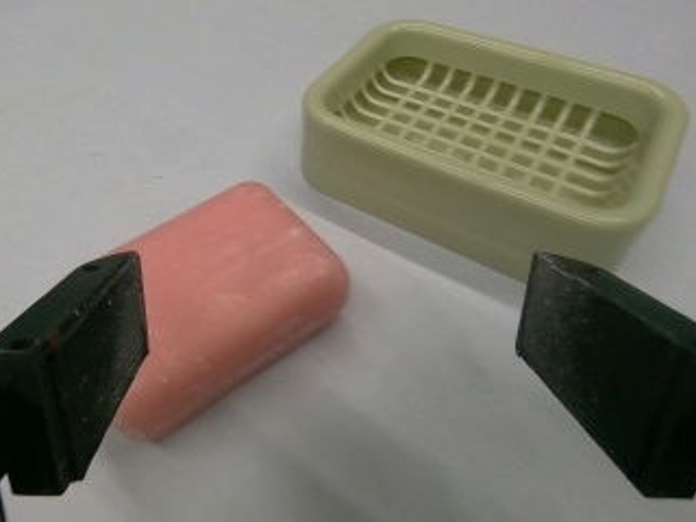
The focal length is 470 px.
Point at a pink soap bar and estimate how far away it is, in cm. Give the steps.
Pixel: (244, 272)
Opposite edges: (152, 231), (250, 375)
Span in pixels = √((250 − 152)² + (375 − 231)²) = 174 px
Real span ≈ 5.3 cm
Distance from the camera = focal length × real span / span in pixels = 470 × 5.3 / 174 = 14.3 cm
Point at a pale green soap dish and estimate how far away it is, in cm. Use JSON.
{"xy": [494, 142], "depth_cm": 17.9}
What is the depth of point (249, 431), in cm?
13.5
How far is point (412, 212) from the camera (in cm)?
16.9
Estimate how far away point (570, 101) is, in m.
0.184
